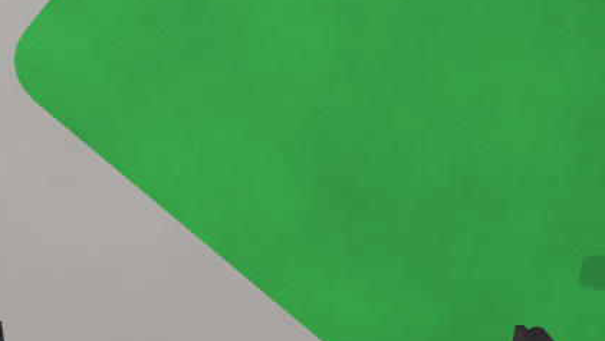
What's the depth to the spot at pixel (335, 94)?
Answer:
It's about 8.0 inches away.
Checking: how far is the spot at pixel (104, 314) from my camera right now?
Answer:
It's 8.8 inches away.
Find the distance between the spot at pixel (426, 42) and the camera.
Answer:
Close to 7.9 inches.
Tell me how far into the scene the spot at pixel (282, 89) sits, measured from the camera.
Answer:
It's roughly 8.0 inches from the lens.
